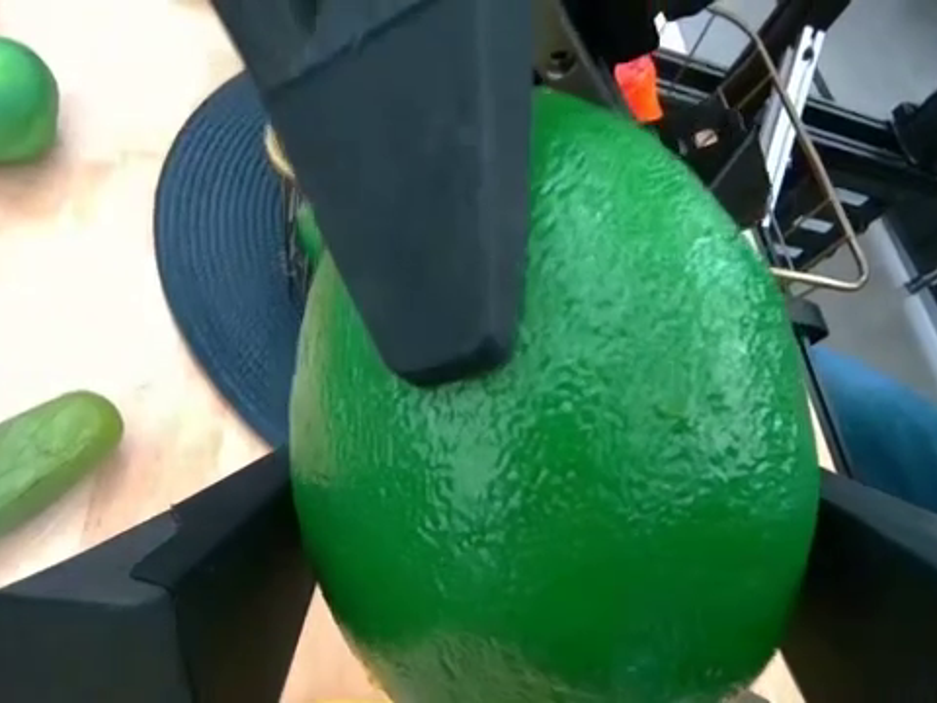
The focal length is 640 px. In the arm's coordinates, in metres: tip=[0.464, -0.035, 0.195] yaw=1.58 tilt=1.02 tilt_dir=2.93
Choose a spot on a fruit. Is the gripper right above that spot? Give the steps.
Fruit: pixel (555, 411)
Going straight down, the gripper lands at: (520, 467)
Gap right in the picture ≈ -0.015 m (as if seen from straight overhead; perspective puts the point's pixel right of the landing spot)
Gap up in the picture ≈ -0.016 m (as if seen from straight overhead; perspective puts the point's pixel above the landing spot)
Picture right, in the arm's axes = (cos(yaw), sin(yaw)) = (cos(1.58), sin(1.58)) = (-0.009, 1.000)
Picture up, in the arm's axes = (-sin(yaw), cos(yaw)) = (-1.000, -0.009)
Move = gap right * picture right + gap up * picture up = -0.015 * (-0.009, 1.000) + (-0.016) * (-1.000, -0.009) = (0.016, -0.015) m
Target = tip + move = (0.464, -0.035) + (0.016, -0.015) = (0.480, -0.050) m
Distance to move = sqrt(0.016^2 + (-0.015)^2) = 0.022 m
Lined up (within 0.02 m)? 0.022 >= 0.02, so no
